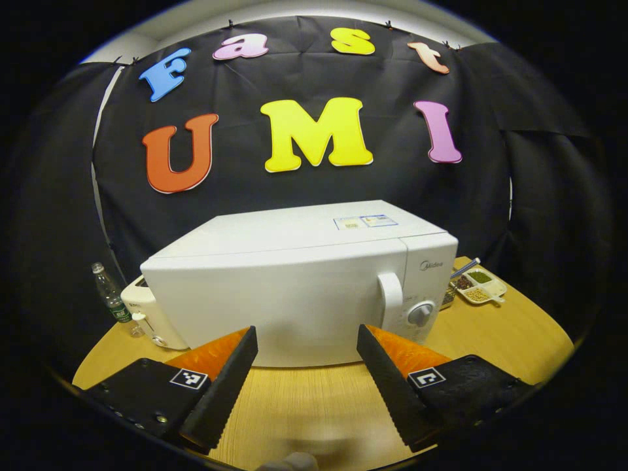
The camera is separated from the microwave oven @ column 300, row 287 by 21.5 centimetres.
Relative to the camera, the spot at column 231, row 135 sits at a depth of 56.6 centimetres.
Relative to the camera, the spot at column 332, row 84 sits at a depth of 55.2 centimetres.
From the viewpoint of this photo, the spot at column 393, row 293 is 19.7 centimetres away.
As the crow flies, the spot at column 332, row 84 to the microwave oven @ column 300, row 287 is 75.0 centimetres.
The direct distance between the spot at column 326, row 227 and the spot at column 393, row 293 works out to 13.6 centimetres.
